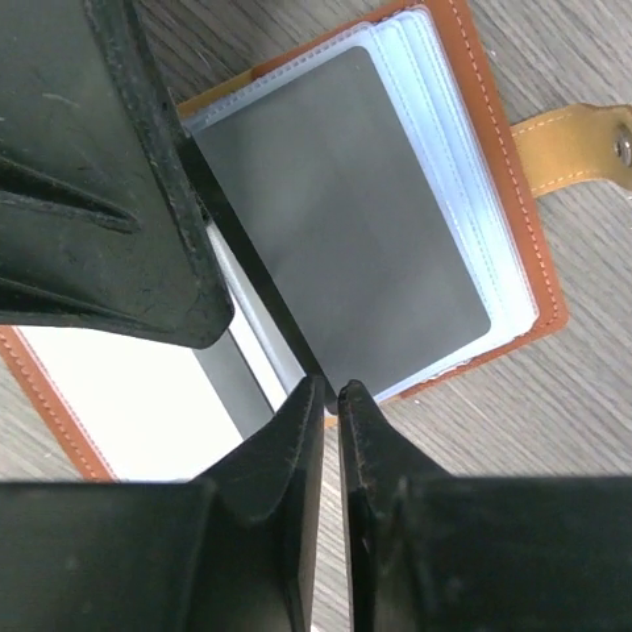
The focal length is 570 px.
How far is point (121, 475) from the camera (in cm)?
17.7
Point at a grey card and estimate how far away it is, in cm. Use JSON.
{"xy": [310, 154], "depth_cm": 14.7}
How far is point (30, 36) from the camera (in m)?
0.08
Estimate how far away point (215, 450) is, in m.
0.17
